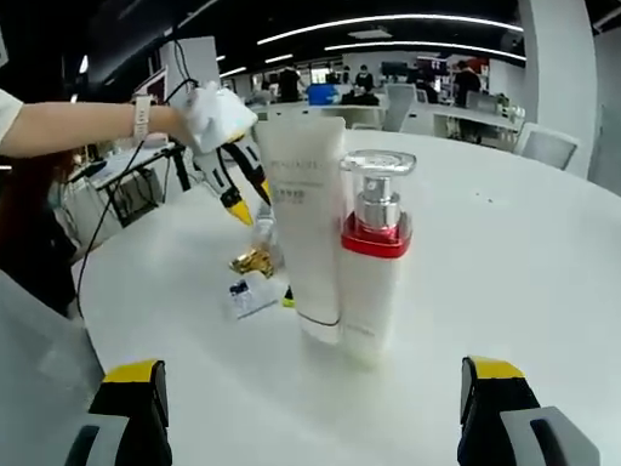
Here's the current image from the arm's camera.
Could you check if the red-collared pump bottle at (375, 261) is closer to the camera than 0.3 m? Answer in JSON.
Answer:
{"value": true}
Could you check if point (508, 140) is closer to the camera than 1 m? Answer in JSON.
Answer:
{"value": false}
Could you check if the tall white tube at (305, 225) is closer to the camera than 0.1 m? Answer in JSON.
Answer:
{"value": false}
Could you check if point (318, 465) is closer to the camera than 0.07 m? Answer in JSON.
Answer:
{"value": false}
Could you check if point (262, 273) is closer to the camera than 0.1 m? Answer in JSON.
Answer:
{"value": false}
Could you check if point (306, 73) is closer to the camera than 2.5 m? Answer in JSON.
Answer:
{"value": false}
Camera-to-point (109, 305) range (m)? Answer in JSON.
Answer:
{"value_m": 0.289}
